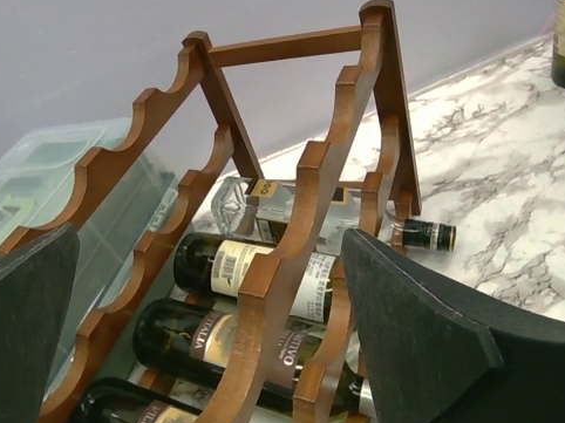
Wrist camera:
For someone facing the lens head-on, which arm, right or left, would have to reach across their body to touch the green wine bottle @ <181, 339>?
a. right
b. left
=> b
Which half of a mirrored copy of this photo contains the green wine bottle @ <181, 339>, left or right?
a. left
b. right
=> b
